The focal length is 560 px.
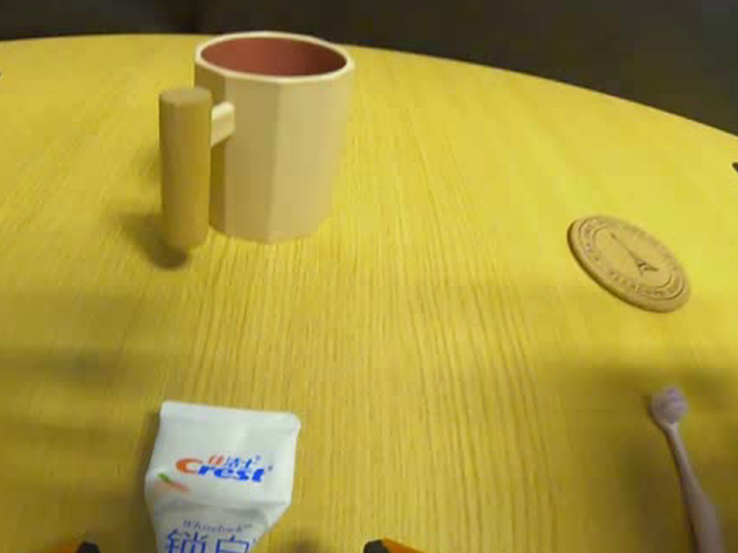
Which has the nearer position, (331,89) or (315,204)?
(331,89)

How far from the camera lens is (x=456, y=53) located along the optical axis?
53.5 centimetres

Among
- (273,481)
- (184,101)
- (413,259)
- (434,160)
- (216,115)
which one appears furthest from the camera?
(434,160)

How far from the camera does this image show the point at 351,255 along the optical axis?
27.7 cm

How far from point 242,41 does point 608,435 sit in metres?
0.271

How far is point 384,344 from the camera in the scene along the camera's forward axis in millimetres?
236

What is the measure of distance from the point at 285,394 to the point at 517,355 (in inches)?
4.35

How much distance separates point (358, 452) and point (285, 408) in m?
0.034

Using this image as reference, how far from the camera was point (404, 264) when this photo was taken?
0.279 m

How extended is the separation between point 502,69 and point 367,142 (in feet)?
0.923

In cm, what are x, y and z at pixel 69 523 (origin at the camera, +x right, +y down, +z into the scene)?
(-9.6, 9.4, 14.5)

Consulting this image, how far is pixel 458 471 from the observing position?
0.195 meters

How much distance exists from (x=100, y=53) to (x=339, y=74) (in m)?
0.358

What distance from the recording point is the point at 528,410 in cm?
22.4

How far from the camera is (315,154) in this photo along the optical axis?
0.246 metres

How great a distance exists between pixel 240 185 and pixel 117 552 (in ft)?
0.606

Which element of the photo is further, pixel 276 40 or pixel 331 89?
pixel 276 40

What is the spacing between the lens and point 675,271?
0.325m

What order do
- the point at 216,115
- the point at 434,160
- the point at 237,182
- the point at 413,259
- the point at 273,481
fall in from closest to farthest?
the point at 273,481 < the point at 216,115 < the point at 237,182 < the point at 413,259 < the point at 434,160

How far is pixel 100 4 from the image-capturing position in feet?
1.475

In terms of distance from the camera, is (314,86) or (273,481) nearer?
(273,481)

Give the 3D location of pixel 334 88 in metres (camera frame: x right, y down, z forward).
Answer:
(-0.011, -0.093, 0.226)

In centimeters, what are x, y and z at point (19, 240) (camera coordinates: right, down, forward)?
(-17.8, -2.4, 24.1)
